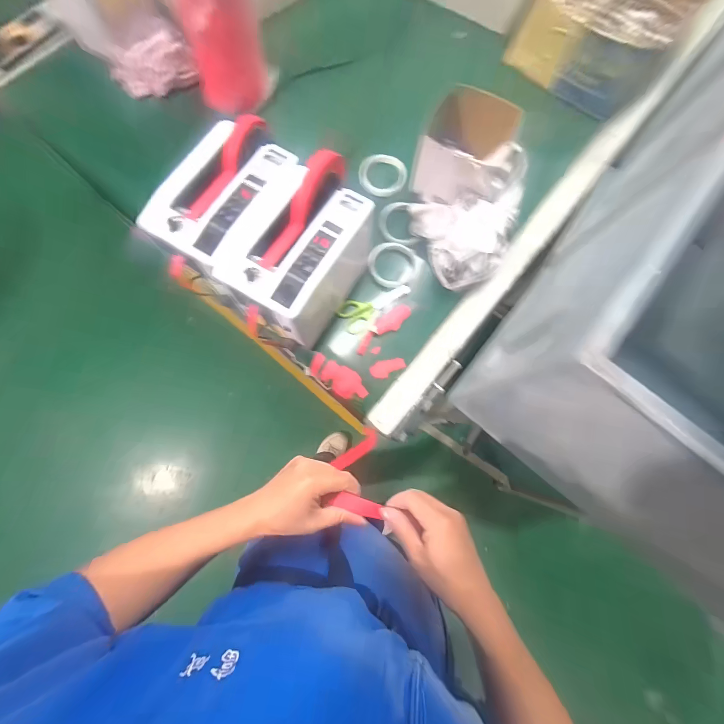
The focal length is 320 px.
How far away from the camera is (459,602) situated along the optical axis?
0.847ft

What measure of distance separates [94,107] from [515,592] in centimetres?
203.3

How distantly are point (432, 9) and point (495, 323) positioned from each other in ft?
2.549

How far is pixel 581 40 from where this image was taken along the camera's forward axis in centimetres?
61.0

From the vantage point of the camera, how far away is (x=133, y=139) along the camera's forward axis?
0.962 meters

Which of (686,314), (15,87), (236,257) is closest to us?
(236,257)

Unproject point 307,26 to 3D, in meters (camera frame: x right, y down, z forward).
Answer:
(-0.120, -0.744, 0.701)

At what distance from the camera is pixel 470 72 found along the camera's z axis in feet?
2.455

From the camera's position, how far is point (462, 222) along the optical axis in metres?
0.520

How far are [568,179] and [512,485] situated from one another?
0.904 meters

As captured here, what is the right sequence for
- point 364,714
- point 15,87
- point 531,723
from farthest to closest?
point 15,87
point 531,723
point 364,714

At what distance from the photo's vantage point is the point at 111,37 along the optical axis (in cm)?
62.8

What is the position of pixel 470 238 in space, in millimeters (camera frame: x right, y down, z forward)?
(178, -203, 519)

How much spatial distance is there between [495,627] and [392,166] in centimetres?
70.4

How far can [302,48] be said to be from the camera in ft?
2.341

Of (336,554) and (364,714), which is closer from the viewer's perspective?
(364,714)

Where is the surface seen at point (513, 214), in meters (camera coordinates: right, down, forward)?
(0.268, -0.261, 0.560)

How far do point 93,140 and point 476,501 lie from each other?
1.820 m

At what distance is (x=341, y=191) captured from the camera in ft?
1.498

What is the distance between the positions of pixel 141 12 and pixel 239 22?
276 millimetres

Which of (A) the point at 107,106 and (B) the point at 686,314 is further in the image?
(A) the point at 107,106

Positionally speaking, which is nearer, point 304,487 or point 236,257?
point 304,487

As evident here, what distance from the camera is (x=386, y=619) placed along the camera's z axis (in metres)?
0.320
